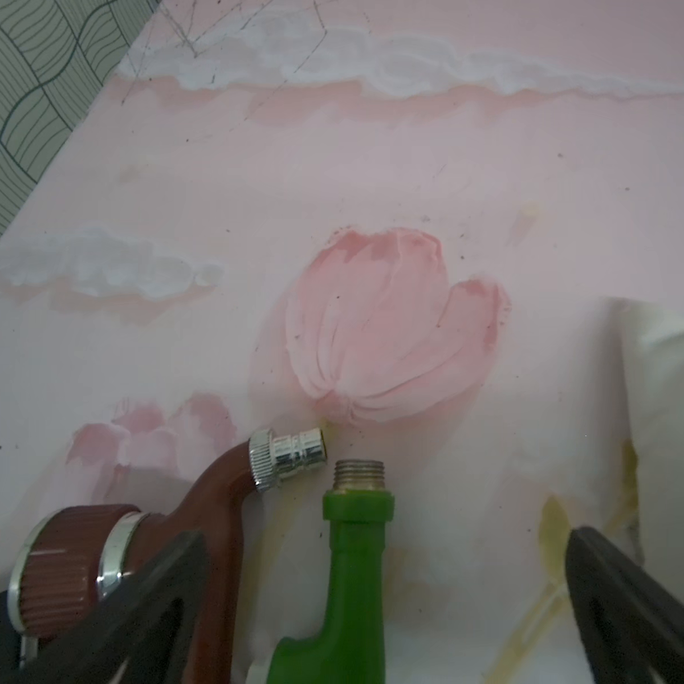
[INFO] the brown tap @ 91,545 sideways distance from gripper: left by 4 inches
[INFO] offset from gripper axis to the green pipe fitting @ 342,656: left by 1 inch, down by 2 inches
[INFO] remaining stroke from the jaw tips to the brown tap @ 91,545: 1 inch
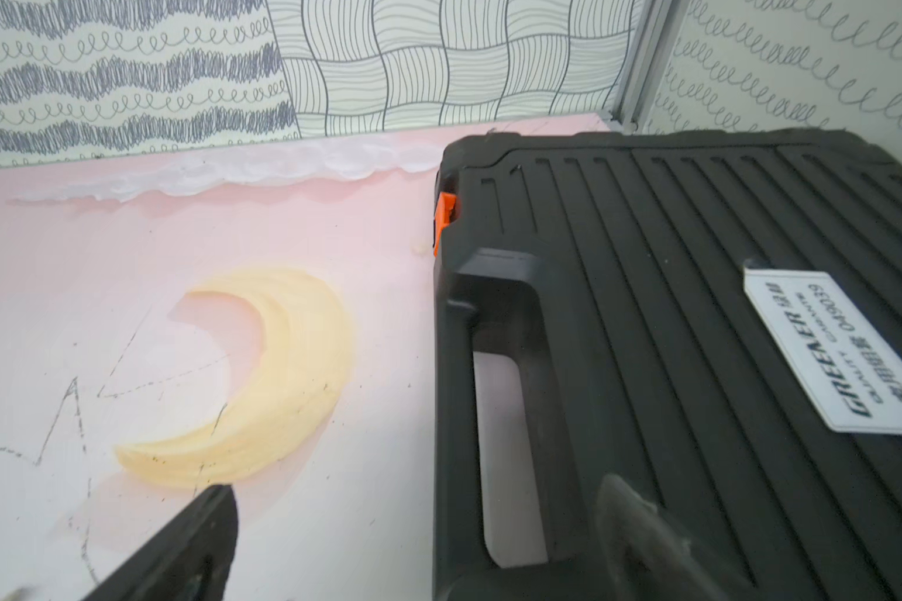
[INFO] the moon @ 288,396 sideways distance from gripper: left by 3 inches
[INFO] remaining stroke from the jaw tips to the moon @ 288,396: 5 inches
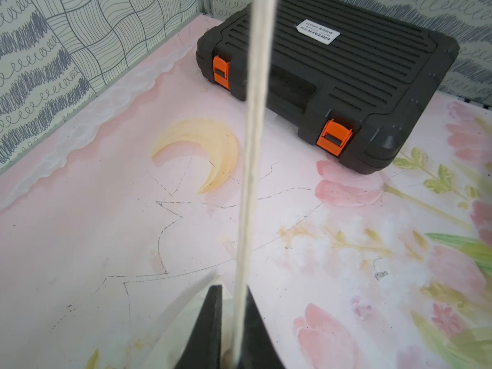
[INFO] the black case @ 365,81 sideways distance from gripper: right by 8 inches
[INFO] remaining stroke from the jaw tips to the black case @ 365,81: 10 inches
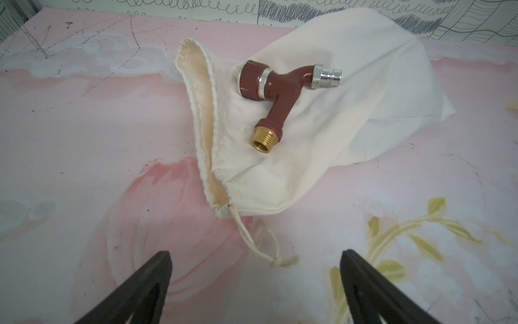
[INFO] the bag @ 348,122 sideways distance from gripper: right by 3 inches
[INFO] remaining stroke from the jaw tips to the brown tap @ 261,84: 6 inches
